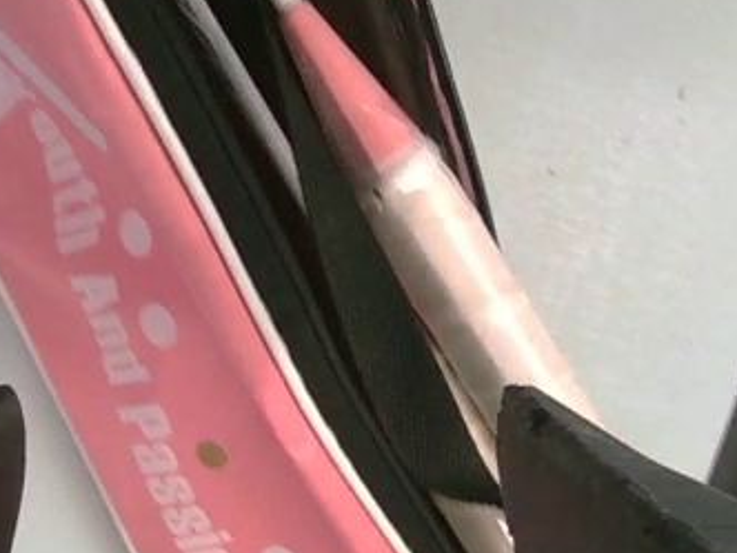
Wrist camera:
Depth of the spot at pixel (569, 116) from the viewer in inches? Answer in a sentence. The camera is separated from the spot at pixel (569, 116) by 12.8 inches.
Estimate the extra distance from the camera to the spot at pixel (422, 356) compared with the spot at pixel (198, 132). Give it in inches. Answer in a sentence. The front-to-back separation from the spot at pixel (198, 132) back to the spot at pixel (422, 356) is 1.5 inches.
what is distance of the spot at pixel (538, 107) to the camera
Give it in inches. Answer in a sentence. The depth at the spot at pixel (538, 107) is 12.7 inches.
i need the depth for the spot at pixel (154, 509)
Give it in inches. Answer in a sentence. From the lens, the spot at pixel (154, 509) is about 10.9 inches away.
What's the camera depth reading for the spot at pixel (180, 398) in inches? Answer in a sentence. The spot at pixel (180, 398) has a depth from the camera of 9.8 inches.
